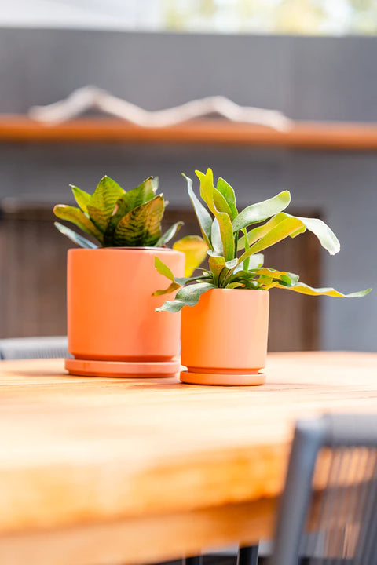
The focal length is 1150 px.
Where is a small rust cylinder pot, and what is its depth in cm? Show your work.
Location: (121, 313)
Edge pixels: (113, 249), (129, 376)
Span in pixels = sqrt((129 - 113)^2 + (376 - 249)^2) = 128 px
Actual span: about 17.9 cm
Depth = focal length * actual span / span in pixels = 1150 * 17.9 / 128 = 160.8 cm
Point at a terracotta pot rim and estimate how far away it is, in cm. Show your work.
Location: (124, 249)
Edge pixels: (68, 249), (181, 252)
Span in pixels = sqrt((181 - 68)^2 + (252 - 249)^2) = 113 px
Actual span: about 15.8 cm
Depth = focal length * actual span / span in pixels = 1150 * 15.8 / 113 = 160.8 cm
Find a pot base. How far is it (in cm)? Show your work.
Location: (122, 368)
Edge pixels: (65, 367), (178, 369)
Span in pixels = sqrt((178 - 65)^2 + (369 - 367)^2) = 113 px
Actual span: about 15.7 cm
Depth = focal length * actual span / span in pixels = 1150 * 15.7 / 113 = 159.8 cm
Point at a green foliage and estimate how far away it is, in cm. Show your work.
Location: (241, 246)
Edge pixels: (156, 258), (335, 236)
Span in pixels = sqrt((335 - 156)^2 + (258 - 236)^2) = 180 px
Actual span: about 24.1 cm
Depth = focal length * actual span / span in pixels = 1150 * 24.1 / 180 = 154.0 cm
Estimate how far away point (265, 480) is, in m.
1.094
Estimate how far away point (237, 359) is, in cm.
151.2
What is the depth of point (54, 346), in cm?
211.9
